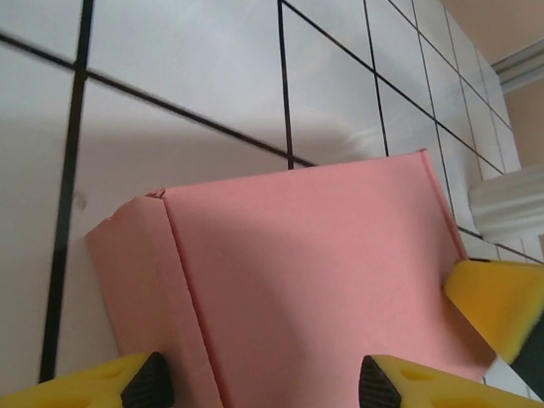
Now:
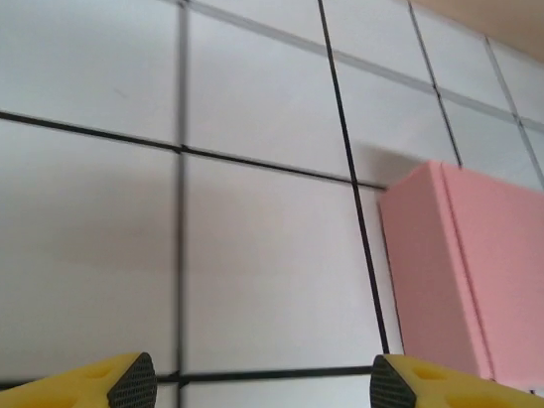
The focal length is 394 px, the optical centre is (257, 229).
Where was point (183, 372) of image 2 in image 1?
[86, 67]
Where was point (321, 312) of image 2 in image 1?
[235, 84]
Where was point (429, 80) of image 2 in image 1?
out of view
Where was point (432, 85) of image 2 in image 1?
out of view
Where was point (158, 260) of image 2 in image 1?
out of view
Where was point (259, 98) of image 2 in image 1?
out of view
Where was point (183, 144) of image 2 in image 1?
out of view
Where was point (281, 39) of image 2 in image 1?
out of view
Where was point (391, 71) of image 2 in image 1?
out of view
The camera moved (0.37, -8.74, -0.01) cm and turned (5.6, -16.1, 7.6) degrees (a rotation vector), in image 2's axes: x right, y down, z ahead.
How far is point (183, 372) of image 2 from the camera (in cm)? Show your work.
In image 1: (86, 67)
Lens distortion: small
With the camera's turn undone = (86, 67) rotated by (-5.6, 16.1, -7.6) degrees = (194, 136)
Disparity in y = 136 - 372 = -236 px
Pixels from centre = 136 - 229 = -93 px
Depth = (focal length * move down - pixels from centre * move ahead) / disparity = (394 * (-8.74) - (-93) * (-0.01)) / (-236) = (-3443.56 - 0.93) / (-236) = -3444.49 / (-236) = 14.6 cm
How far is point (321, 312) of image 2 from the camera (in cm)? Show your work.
In image 1: (235, 84)
Lens distortion: small
With the camera's turn undone = (235, 84) rotated by (-5.6, 16.1, -7.6) degrees = (329, 121)
Disparity in y = 121 - 312 = -191 px
Pixels from centre = 121 - 229 = -108 px
Depth = (focal length * move down - pixels from centre * move ahead) / disparity = (394 * (-8.74) - (-108) * (-0.01)) / (-191) = (-3443.56 - 1.08) / (-191) = -3444.64 / (-191) = 18.0 cm
